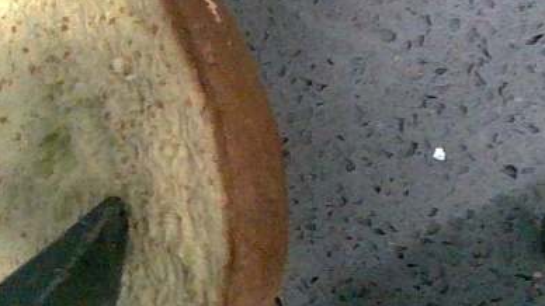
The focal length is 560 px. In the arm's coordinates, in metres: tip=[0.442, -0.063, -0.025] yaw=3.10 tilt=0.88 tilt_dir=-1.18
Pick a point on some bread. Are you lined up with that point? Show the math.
Bread: pixel (72, 69)
Spot straight below the gripper: (369, 219)
Error right in the picture ≈ -0.043 m
Error up in the picture ≈ 0.025 m
Picture right, in the arm's axes = (cos(yaw), sin(yaw)) = (cos(3.10), sin(3.10)) = (-0.999, 0.042)
Picture up, in the arm's axes = (-sin(yaw), cos(yaw)) = (-0.042, -0.999)
Move = error right × picture right + error up × picture up = -0.043 × (-0.999, 0.042) + 0.025 × (-0.042, -0.999) = (0.042, -0.027) m
New position = tip + move = (0.442, -0.063) + (0.042, -0.027) = (0.484, -0.090) m
Distance to move = √(0.042² + (-0.027)²) = 0.050 m
Lined up (within 0.02 m)? 0.050 ≥ 0.02, so no
